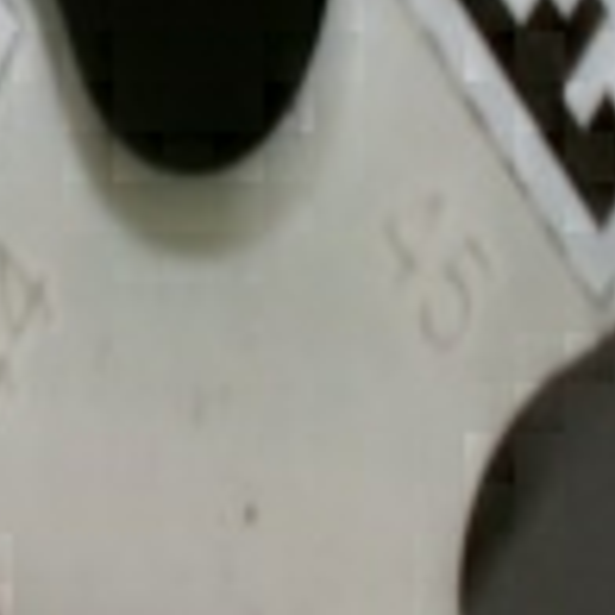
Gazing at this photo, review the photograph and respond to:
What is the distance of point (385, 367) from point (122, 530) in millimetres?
23

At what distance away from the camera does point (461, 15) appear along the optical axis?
77mm

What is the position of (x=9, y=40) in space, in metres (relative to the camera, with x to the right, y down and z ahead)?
(-0.023, -0.012, 0.074)

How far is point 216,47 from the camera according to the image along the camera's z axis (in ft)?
0.382

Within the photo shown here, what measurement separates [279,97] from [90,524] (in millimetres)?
46

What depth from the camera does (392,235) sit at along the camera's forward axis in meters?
0.080

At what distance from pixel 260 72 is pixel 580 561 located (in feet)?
0.190

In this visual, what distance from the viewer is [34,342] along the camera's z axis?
0.079 meters

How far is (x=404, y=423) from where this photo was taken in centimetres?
8.4

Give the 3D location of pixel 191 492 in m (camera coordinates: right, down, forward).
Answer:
(-0.010, 0.009, 0.083)

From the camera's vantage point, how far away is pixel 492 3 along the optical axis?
0.077 meters

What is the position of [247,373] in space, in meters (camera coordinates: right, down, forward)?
(-0.005, 0.003, 0.081)

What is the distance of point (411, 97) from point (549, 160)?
1.1 cm

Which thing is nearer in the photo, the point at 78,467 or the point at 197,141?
the point at 78,467

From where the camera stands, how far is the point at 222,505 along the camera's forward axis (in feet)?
0.274

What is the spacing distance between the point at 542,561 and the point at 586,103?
6.5 centimetres

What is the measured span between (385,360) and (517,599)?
63 millimetres

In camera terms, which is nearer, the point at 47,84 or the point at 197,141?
the point at 47,84

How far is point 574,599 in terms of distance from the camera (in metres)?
0.140

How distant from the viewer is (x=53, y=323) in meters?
0.078

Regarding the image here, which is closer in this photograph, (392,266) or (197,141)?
(392,266)
